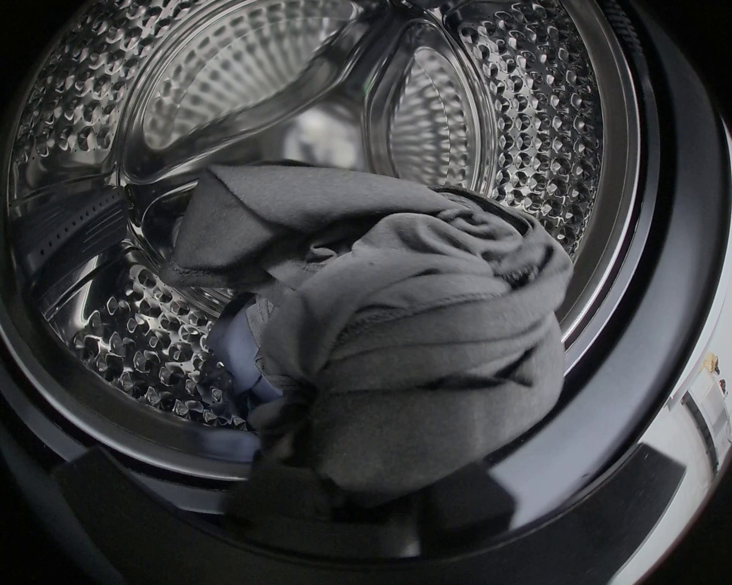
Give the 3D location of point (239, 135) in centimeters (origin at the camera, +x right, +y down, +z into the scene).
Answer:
(-12.3, -15.4, 14.1)

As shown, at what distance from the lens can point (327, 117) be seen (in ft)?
0.492

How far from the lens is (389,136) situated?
18.5 centimetres

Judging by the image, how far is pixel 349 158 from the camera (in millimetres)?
179

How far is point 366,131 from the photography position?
0.165 m

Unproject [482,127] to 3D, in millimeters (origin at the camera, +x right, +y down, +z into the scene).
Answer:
(172, -242, 208)

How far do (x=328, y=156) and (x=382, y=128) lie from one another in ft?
0.223

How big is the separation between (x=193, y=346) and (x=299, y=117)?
261 millimetres

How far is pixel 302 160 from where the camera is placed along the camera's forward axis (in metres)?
0.169

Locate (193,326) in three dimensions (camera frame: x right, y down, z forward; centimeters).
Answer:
(-20.4, 4.1, 18.8)

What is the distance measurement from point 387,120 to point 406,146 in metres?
0.040

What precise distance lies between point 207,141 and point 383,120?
186mm

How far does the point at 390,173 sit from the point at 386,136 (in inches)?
1.67

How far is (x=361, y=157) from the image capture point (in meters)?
0.180

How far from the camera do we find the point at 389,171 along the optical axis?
20.4 centimetres

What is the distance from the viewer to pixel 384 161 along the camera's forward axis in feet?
0.633

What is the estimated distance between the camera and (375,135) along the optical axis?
0.173 meters
